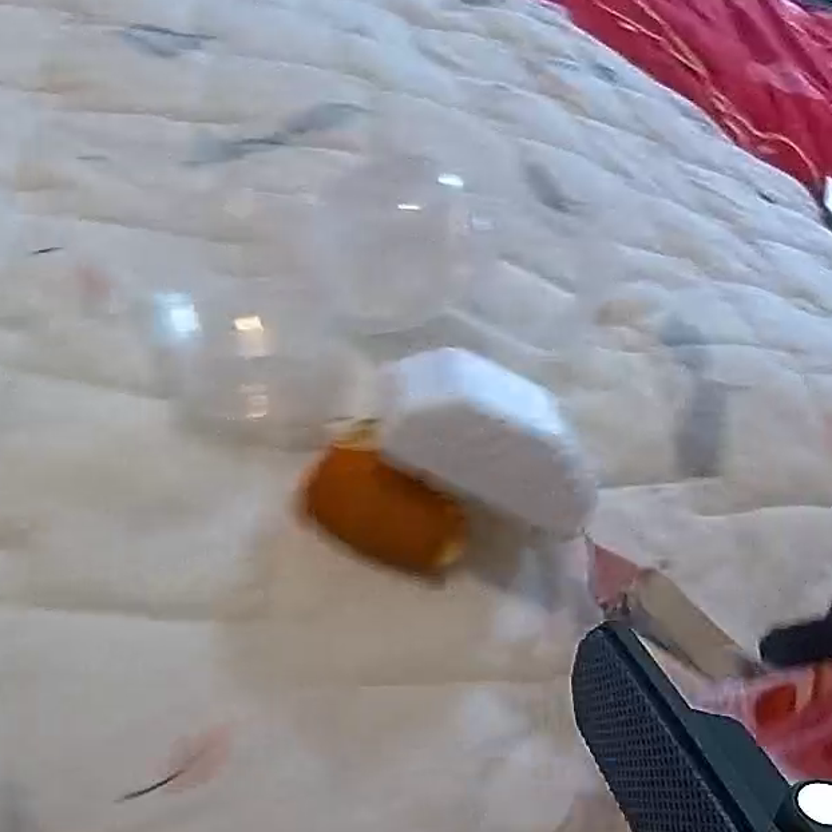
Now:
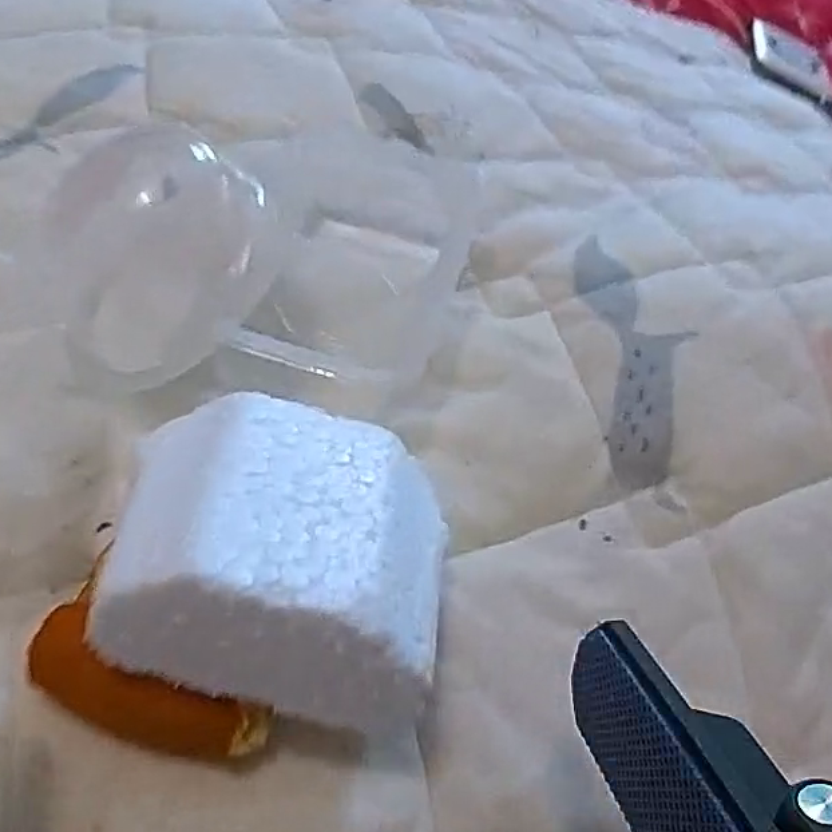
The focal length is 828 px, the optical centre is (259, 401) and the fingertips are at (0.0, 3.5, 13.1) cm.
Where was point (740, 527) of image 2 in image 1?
[759, 518]
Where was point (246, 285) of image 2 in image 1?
[460, 282]
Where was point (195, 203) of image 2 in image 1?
[434, 219]
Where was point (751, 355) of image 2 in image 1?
[780, 411]
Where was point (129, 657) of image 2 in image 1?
[414, 459]
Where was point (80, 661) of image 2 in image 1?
[354, 480]
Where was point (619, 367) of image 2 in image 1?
[691, 397]
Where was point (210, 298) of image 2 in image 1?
[437, 284]
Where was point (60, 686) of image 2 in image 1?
[322, 505]
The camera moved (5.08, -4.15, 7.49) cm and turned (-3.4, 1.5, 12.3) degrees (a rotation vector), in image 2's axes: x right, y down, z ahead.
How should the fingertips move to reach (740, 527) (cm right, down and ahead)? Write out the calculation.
Match in image 1: (759, 518)
Lens distortion: too large to triangulate
Estimated depth ≈ 17.3 cm
Right of the camera ≈ 11.5 cm
Down from the camera ≈ 3.0 cm
From the fingertips = (right, down, depth) - fingertips = (11.5, 3.0, 17.3) - (0.0, 3.5, 13.1) = (11.5, -0.5, 4.2) cm
Is that point where the fingertips would close? no
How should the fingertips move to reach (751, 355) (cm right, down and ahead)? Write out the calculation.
Match in image 1: (780, 411)
Lens distortion: too large to triangulate
Estimated depth ≈ 20.2 cm
Right of the camera ≈ 13.8 cm
Down from the camera ≈ -1.3 cm
From the fingertips = (right, down, depth) - fingertips = (13.8, -1.3, 20.2) - (0.0, 3.5, 13.1) = (13.8, -4.8, 7.1) cm
Is that point where the fingertips would close? no
